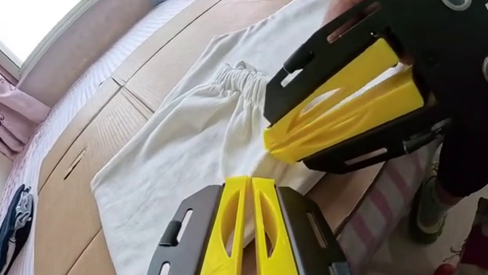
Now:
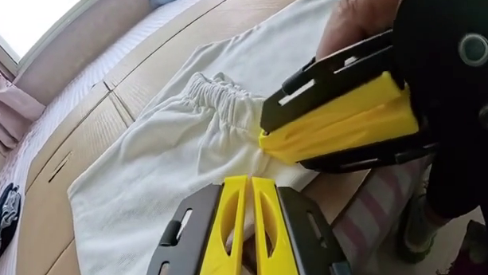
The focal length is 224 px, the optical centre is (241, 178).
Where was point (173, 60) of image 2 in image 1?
[185, 53]
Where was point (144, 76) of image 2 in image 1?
[156, 69]
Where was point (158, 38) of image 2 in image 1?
[165, 33]
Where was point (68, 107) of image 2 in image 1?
[76, 106]
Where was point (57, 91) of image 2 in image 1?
[61, 92]
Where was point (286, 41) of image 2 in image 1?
[302, 30]
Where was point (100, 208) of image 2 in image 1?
[128, 197]
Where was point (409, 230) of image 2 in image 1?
[421, 212]
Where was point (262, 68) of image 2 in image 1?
[282, 55]
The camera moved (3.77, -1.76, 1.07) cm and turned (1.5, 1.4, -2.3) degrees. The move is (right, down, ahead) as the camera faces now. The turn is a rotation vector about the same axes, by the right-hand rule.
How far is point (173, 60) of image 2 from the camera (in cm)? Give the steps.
In image 1: (185, 53)
Lens distortion: too large to triangulate
Depth by eye ≈ 61.5 cm
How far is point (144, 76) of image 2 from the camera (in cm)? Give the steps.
In image 1: (156, 69)
Lens distortion: too large to triangulate
Depth by eye ≈ 65.3 cm
